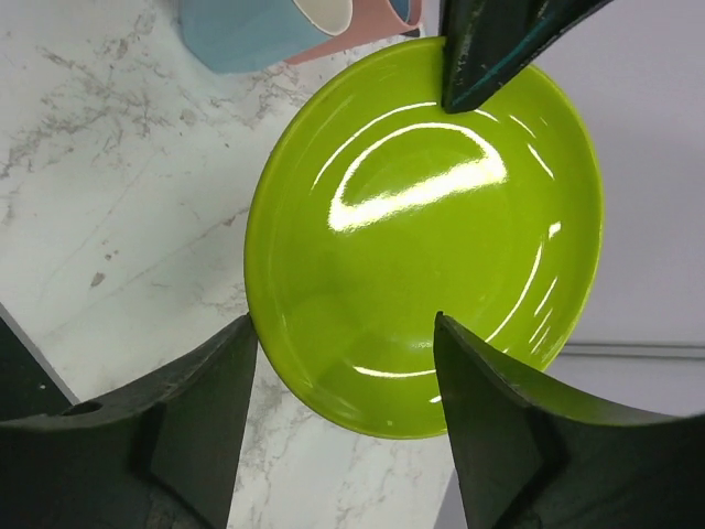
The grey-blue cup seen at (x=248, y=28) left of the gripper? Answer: Yes.
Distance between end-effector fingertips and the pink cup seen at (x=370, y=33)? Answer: 11.8 in.
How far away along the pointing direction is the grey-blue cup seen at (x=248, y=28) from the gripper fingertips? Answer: 8.8 in.
